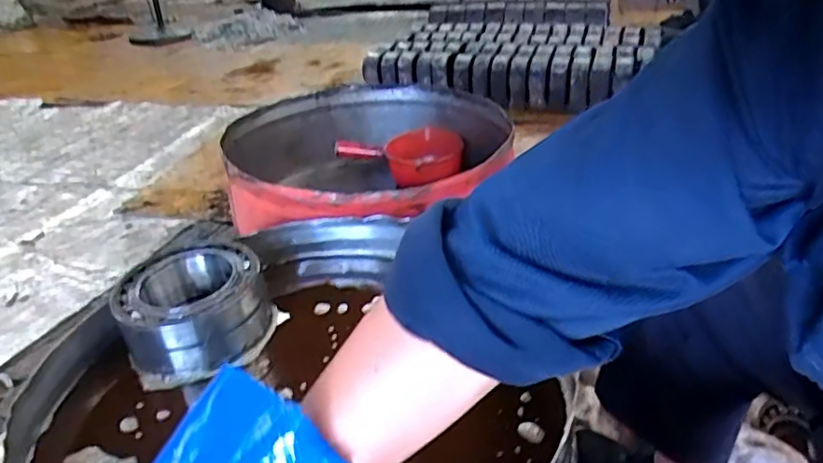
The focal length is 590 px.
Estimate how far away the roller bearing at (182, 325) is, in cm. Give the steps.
Edges: (123, 340), (265, 284)
Actual span ≈ 20.2 cm
Span in the image = √((265 - 123)² + (340 - 284)²) = 153 px
Distance from the camera = focal length × actual span / span in the image = 590 × 20.2 / 153 = 77.9 cm
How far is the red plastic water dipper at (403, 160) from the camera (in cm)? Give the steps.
Edges: (337, 156), (461, 136)
Actual span ≈ 29.0 cm
Span in the image = √((461 - 337)² + (156 - 136)²) = 126 px
Distance from the camera = focal length × actual span / span in the image = 590 × 29.0 / 126 = 135.8 cm
